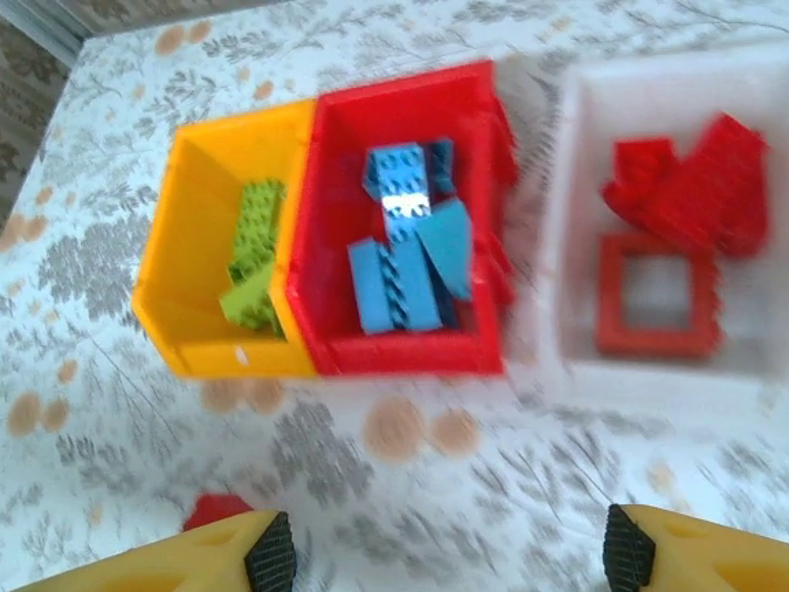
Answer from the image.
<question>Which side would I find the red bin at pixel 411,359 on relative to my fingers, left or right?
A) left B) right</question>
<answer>A)</answer>
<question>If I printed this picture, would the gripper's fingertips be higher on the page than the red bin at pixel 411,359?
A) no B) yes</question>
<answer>A)</answer>
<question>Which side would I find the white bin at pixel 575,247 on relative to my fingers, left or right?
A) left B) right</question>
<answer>B)</answer>
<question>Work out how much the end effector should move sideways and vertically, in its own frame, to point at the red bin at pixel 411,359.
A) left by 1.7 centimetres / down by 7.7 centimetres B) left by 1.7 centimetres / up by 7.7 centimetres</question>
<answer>A)</answer>
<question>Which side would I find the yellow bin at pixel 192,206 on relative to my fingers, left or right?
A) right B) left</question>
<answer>B)</answer>
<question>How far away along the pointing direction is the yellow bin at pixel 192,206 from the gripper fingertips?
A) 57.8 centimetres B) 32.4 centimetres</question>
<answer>B)</answer>
